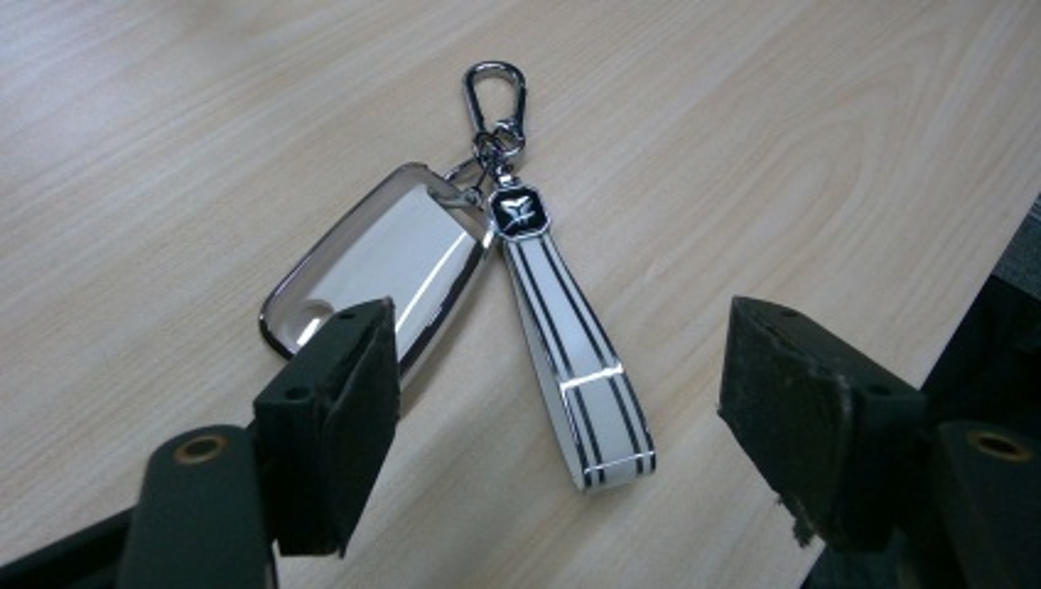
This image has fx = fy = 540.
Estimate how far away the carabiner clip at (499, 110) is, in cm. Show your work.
Real size ≈ 1.8 cm
Edges: (470, 110), (524, 110)
Size in the image = 524 − 470 = 54 px
Depth = focal length × real size ÷ size in the image = 540 × 1.8 ÷ 54 = 18.0 cm
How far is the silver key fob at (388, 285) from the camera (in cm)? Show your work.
Real size ≈ 3.9 cm
Edges: (324, 239), (444, 324)
Size in the image = √((444 − 324)² + (324 − 239)²) = 147 px
Depth = focal length × real size ÷ size in the image = 540 × 3.9 ÷ 147 = 14.3 cm
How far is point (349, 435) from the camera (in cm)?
7.4
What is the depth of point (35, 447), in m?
0.13
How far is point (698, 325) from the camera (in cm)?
15.3
